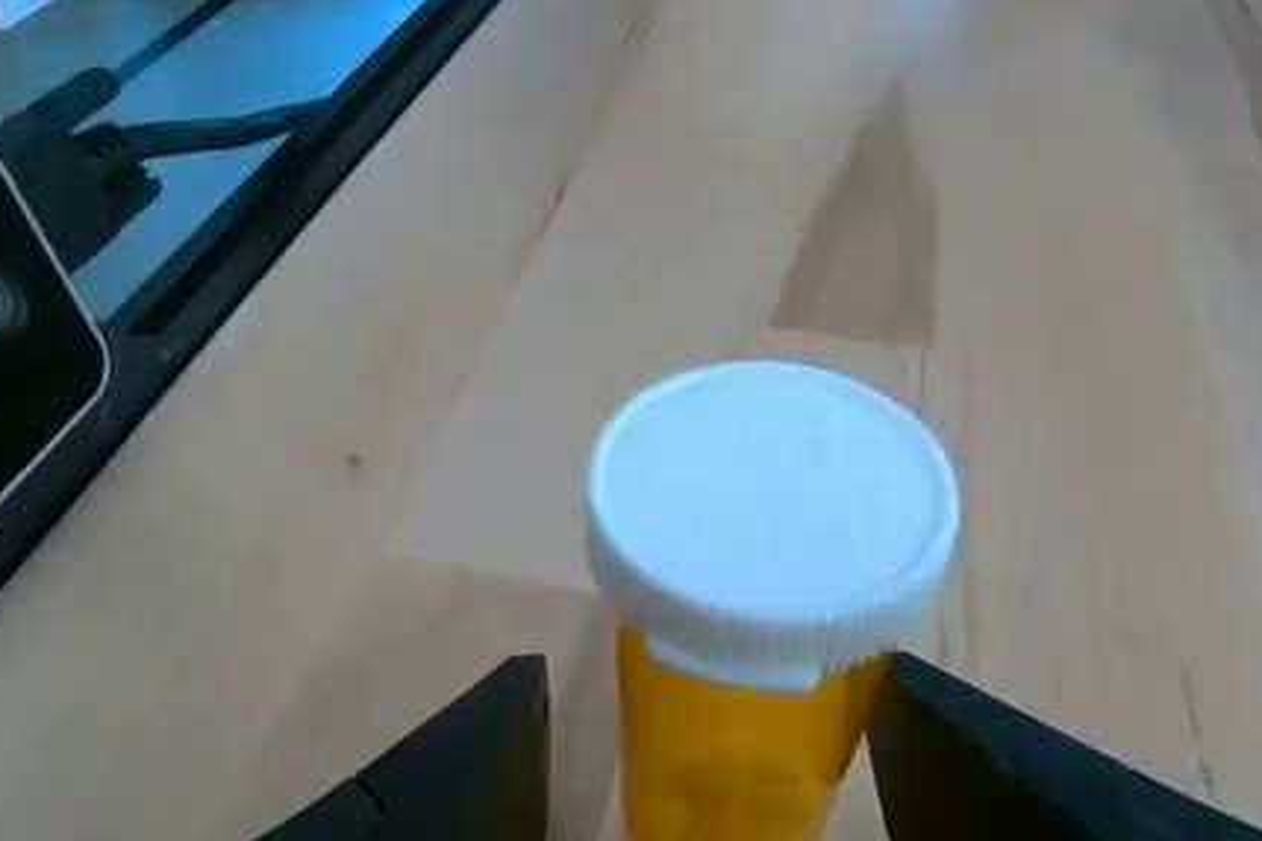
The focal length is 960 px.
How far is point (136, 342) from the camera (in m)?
0.174
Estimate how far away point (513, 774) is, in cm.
8.3
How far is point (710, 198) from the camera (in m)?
0.214
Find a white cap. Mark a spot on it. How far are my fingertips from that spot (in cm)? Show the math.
Where the fingertips would meet: at (727, 691), depth ≈ 10.9 cm
White cap: at (775, 501), depth ≈ 6.7 cm
Ahead = object depth - fingertip depth = 6.7 - 10.9 = -4.2 cm
Right of the fingertips ≈ -0.1 cm
Down from the fingertips ≈ -2.0 cm
Straight-line distance = √(ahead² + right² + down²) = √((-4.2)² + (-0.1)² + (-2.0)²) = 4.7 cm
